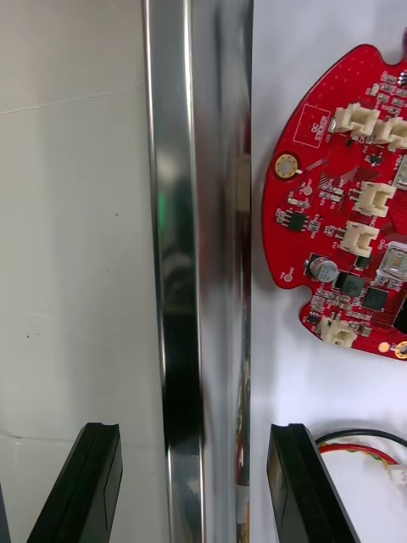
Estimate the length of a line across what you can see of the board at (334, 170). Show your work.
Physical size ≈ 7.4 cm
Opposite edges: (334, 64), (334, 344)
Size in pixels = 344 - 64 = 280 px
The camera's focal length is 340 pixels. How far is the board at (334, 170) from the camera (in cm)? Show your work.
Depth = focal length * physical size / size in pixels = 340 * 7.4 / 280 = 9.0 cm
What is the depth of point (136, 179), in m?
0.110
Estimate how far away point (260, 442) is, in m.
0.124
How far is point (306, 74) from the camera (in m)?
0.095
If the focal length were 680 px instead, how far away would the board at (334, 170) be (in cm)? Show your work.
Depth = focal length * physical size / size in pixels = 680 * 7.4 / 280 = 18.0 cm
